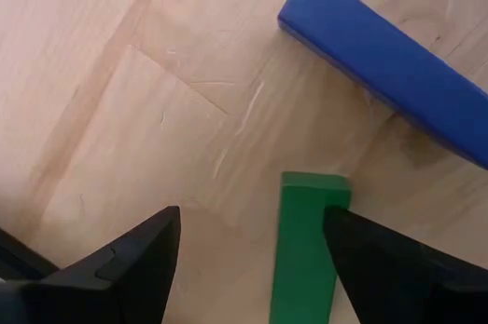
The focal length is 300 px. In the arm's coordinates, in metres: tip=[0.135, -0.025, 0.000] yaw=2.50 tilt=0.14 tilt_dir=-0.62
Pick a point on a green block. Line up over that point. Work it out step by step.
Green block: pixel (312, 191)
Where the gripper would land: (253, 203)
Gap right in the image ≈ 0.022 m
Gap up in the image ≈ 0.013 m
Image right, in the arm's axes = (cos(yaw), sin(yaw)) = (cos(2.50), sin(2.50)) = (-0.801, 0.598)
Image up, in the arm's axes = (-sin(yaw), cos(yaw)) = (-0.598, -0.801)
Move = gap right × image right + gap up × image up = 0.022 × (-0.801, 0.598) + 0.013 × (-0.598, -0.801) = (-0.025, 0.003) m
Goal = tip + move = (0.135, -0.025) + (-0.025, 0.003) = (0.110, -0.022) m
Length of the move = √((-0.025)² + 0.003²) = 0.025 m
Lined up before the move (within 0.02 m)? 0.025 ≥ 0.02, so no
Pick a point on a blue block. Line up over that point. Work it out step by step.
Blue block: pixel (445, 105)
Where the gripper would land: (253, 203)
Gap right in the image ≈ 0.051 m
Gap up in the image ≈ 0.045 m
Image right, in the arm's axes = (cos(yaw), sin(yaw)) = (cos(2.50), sin(2.50)) = (-0.801, 0.598)
Image up, in the arm's axes = (-sin(yaw), cos(yaw)) = (-0.598, -0.801)
Move = gap right × image right + gap up × image up = 0.051 × (-0.801, 0.598) + 0.045 × (-0.598, -0.801) = (-0.068, -0.006) m
Goal = tip + move = (0.135, -0.025) + (-0.068, -0.006) = (0.067, -0.031) m
Length of the move = √((-0.068)² + (-0.006)²) = 0.068 m
Lined up before the move (within 0.02 m)? 0.068 ≥ 0.02, so no
